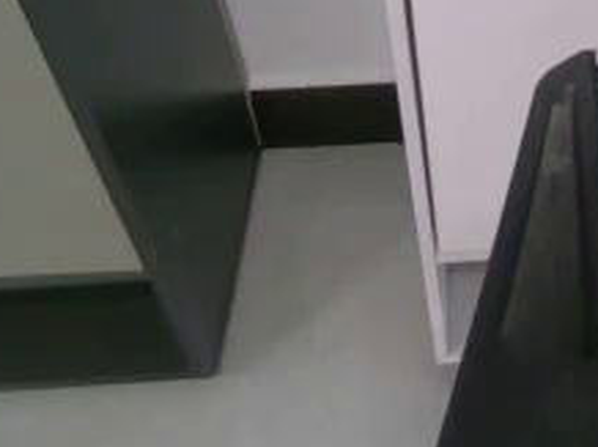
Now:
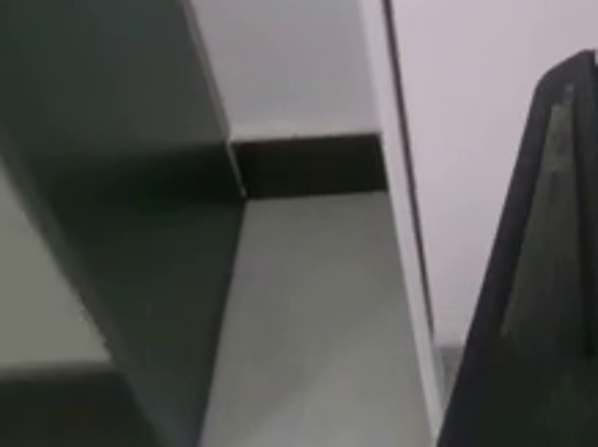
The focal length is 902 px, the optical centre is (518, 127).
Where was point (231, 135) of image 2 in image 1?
[250, 84]
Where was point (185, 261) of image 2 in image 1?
[208, 195]
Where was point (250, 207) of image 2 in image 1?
[266, 155]
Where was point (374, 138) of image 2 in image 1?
[388, 90]
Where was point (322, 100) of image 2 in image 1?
[334, 53]
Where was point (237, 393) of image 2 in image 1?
[255, 321]
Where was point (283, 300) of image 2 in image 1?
[298, 238]
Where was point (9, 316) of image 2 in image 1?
[54, 226]
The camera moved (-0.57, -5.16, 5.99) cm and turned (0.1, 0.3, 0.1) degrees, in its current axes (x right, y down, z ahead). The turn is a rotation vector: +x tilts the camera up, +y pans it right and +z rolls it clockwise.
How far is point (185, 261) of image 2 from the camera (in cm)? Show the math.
Same point in image 1: (208, 195)
Lens distortion: small
With the camera's turn undone = (208, 195) rotated by (-0.1, -0.3, -0.1) degrees = (203, 197)
Shift in y = 197 - 261 = -64 px
Pixels from centre = 197 - 127 = 70 px
Depth = (focal length * move down - pixels from centre * move ahead) / shift = (902 * (-5.16) - 70 * 5.99) / (-64) = (-4654.32 - 419.3) / (-64) = -5073.62 / (-64) = 79.3 cm
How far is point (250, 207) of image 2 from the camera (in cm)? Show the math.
Same point in image 1: (266, 155)
Lens distortion: small
With the camera's turn undone = (266, 155) rotated by (-0.1, -0.3, -0.1) degrees = (261, 157)
Shift in y = 157 - 207 = -50 px
Pixels from centre = 157 - 127 = 30 px
Depth = (focal length * move down - pixels from centre * move ahead) / shift = (902 * (-5.16) - 30 * 5.99) / (-50) = (-4654.32 - 179.7) / (-50) = -4834.02 / (-50) = 96.7 cm
